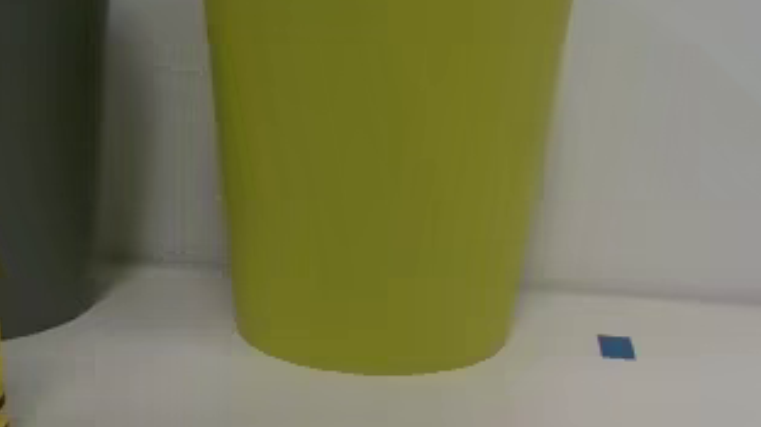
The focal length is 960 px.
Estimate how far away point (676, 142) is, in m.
0.600
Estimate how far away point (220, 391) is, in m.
0.464
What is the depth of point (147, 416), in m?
0.434
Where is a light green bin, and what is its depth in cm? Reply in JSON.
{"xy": [384, 103], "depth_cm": 43.1}
